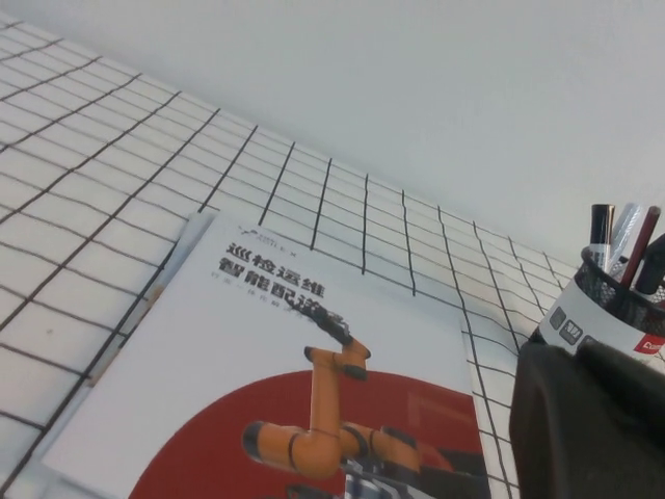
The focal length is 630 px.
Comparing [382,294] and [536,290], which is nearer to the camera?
[382,294]

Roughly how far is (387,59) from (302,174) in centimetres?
17.1

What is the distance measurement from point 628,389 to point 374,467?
0.822 ft

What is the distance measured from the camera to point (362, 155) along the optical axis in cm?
77.3

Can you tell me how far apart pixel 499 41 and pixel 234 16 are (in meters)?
0.30

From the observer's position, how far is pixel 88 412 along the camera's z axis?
277 millimetres

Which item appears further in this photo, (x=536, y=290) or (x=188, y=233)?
(x=536, y=290)

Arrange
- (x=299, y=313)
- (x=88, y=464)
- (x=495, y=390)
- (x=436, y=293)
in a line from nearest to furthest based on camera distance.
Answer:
(x=88, y=464)
(x=299, y=313)
(x=495, y=390)
(x=436, y=293)

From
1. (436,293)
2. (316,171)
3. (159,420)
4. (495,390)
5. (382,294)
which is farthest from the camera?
(316,171)

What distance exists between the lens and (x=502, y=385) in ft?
1.52

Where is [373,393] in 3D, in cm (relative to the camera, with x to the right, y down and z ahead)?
(2.9, 8.2, 38.2)

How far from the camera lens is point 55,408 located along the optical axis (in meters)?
0.28

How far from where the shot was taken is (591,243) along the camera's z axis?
48.6cm

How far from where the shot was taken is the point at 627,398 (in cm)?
9.2

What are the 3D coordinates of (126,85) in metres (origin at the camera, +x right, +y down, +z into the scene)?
(-0.218, -0.188, 0.692)

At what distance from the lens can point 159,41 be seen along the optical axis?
73.8cm

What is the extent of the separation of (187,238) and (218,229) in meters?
0.03

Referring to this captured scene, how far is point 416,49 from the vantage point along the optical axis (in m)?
0.71

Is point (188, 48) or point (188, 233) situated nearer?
point (188, 233)

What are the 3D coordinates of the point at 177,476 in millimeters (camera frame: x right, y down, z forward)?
(-64, 94, 270)

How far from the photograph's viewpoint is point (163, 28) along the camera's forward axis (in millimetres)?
732

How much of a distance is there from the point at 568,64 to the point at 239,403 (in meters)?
0.57

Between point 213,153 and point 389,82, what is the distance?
0.777 ft
